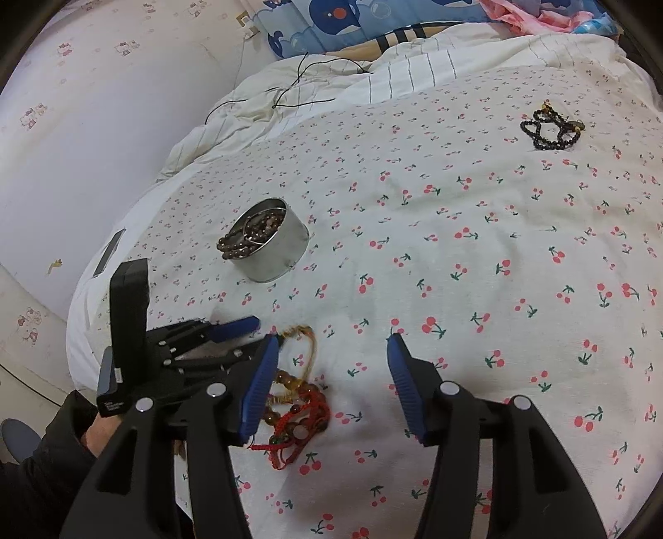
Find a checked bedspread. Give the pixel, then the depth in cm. not in the image
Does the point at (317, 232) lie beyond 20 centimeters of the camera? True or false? true
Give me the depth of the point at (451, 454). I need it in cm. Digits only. 4.7
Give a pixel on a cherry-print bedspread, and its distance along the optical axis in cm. (476, 257), 16.7 centimeters
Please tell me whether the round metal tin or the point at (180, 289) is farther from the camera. point at (180, 289)
